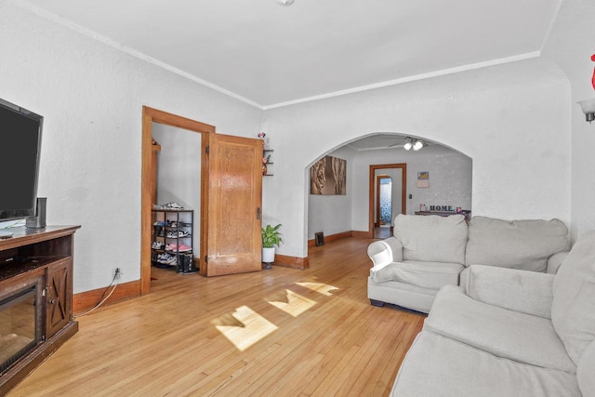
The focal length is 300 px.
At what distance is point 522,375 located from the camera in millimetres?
1173

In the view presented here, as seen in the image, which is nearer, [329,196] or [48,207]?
[48,207]

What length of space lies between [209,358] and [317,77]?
3.19 m

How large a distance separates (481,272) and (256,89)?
138 inches

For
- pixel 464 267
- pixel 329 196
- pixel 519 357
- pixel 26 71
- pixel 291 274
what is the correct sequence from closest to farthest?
pixel 519 357
pixel 26 71
pixel 464 267
pixel 291 274
pixel 329 196

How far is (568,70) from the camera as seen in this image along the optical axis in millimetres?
2857

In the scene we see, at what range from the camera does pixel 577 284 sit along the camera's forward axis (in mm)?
1374

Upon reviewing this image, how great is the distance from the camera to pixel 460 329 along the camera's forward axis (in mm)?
1537

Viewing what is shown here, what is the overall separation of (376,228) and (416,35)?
29.0 ft

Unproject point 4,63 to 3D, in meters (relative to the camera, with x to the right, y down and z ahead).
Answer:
(-2.30, -1.06, 2.32)

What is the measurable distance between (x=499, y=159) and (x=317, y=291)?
2653 millimetres

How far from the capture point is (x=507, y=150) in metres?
3.42

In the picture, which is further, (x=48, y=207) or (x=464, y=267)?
(x=464, y=267)

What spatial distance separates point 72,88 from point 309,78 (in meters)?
2.48

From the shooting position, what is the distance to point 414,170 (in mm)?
8125

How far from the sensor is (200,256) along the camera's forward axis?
14.3 feet

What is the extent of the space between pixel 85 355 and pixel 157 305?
3.25 feet

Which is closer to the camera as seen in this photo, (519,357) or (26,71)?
(519,357)

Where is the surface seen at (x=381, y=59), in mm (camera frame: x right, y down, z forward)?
(898, -1488, 3158)

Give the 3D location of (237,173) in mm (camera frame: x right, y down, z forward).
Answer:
(-910, -381, 4488)

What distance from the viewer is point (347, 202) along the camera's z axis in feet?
27.8

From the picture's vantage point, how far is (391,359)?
6.78 ft

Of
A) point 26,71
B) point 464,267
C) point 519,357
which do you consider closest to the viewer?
point 519,357
